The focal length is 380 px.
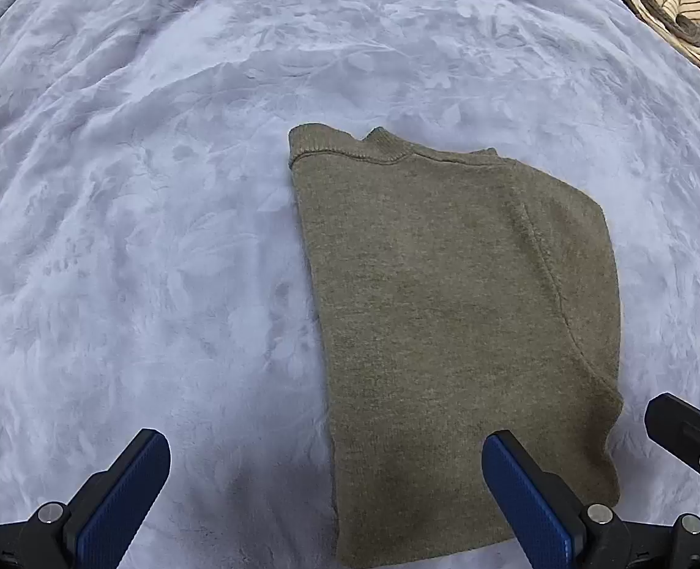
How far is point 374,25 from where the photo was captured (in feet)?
0.98

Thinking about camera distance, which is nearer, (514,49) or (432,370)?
(432,370)

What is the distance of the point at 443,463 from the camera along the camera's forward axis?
19.2cm

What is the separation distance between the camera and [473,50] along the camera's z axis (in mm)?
305

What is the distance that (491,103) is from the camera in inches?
11.45

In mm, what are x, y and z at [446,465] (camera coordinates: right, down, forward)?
(56, 100, 192)

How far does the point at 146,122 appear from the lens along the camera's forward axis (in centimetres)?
27.1

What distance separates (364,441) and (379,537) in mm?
62

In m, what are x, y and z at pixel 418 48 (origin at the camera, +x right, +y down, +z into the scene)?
(0.065, -0.218, 0.296)

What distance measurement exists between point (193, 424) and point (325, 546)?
0.385ft

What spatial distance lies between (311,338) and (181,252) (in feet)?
0.36

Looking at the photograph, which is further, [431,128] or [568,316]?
[431,128]

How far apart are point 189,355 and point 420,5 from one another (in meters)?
0.40

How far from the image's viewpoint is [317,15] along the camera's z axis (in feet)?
0.99

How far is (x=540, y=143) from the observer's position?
0.28 meters

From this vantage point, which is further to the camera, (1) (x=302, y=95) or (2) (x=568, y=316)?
(1) (x=302, y=95)

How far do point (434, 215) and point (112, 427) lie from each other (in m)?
0.26

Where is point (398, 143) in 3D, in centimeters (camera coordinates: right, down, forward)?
(3.4, -9.8, 24.9)

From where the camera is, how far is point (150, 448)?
8.9cm

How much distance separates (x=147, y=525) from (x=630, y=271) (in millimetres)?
426

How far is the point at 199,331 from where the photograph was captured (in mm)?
233
